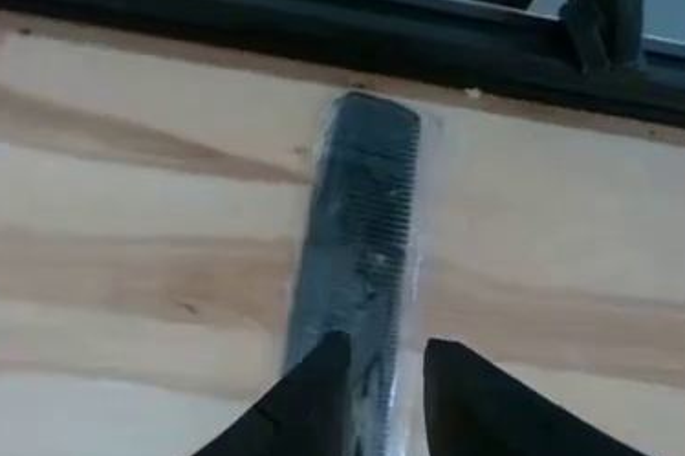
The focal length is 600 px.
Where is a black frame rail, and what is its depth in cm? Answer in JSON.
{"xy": [204, 6], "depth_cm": 19.4}
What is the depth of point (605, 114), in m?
0.208
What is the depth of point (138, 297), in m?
0.160
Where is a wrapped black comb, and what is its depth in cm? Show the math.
Pixel: (365, 290)
Edge pixels: (292, 303), (409, 311)
Apparent size = √((409 - 292)² + (311 - 303)²) = 117 px
True size ≈ 3.3 cm
Depth = focal length × true size / apparent size = 600 × 3.3 / 117 = 16.9 cm
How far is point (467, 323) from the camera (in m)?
0.169
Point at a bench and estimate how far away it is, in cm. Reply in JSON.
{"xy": [21, 306], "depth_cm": 15.5}
